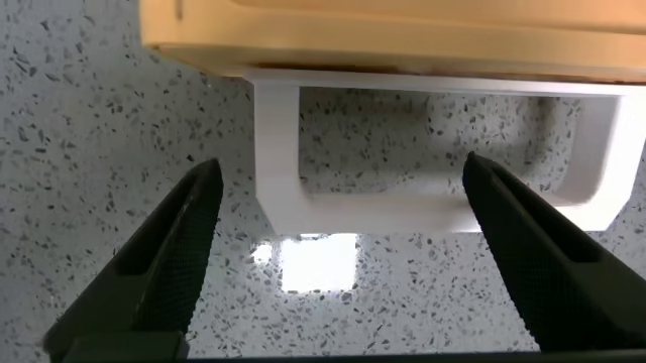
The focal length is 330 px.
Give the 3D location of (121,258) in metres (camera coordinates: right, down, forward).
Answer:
(-0.045, 0.018, 0.075)

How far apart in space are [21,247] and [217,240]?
3.45 inches

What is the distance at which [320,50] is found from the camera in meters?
0.07

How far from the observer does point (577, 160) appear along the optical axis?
134 millimetres

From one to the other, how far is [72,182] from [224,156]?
6.8cm

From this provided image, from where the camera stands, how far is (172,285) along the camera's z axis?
0.08m

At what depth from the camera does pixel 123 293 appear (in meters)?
0.07

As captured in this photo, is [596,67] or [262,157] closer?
[596,67]

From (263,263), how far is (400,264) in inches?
2.78

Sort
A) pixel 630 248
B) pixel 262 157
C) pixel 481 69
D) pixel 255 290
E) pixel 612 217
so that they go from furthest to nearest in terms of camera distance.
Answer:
pixel 630 248
pixel 255 290
pixel 612 217
pixel 262 157
pixel 481 69

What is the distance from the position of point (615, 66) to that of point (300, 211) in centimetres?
9.3

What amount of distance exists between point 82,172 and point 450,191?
174 mm

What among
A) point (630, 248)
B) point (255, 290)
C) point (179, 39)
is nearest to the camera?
point (179, 39)

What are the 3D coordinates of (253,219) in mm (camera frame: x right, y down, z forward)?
(-30, 19, 157)

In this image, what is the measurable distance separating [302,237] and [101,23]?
12.7 cm

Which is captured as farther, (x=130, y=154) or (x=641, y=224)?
(x=641, y=224)

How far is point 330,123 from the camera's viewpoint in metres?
0.15

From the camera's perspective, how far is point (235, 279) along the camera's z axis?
0.533 ft

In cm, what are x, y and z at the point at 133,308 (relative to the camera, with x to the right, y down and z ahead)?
(-3.6, 2.5, 6.4)

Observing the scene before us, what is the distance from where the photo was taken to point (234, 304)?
0.541 ft

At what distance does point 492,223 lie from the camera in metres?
0.10

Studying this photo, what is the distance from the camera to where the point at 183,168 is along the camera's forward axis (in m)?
0.15

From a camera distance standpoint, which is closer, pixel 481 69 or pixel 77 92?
pixel 481 69
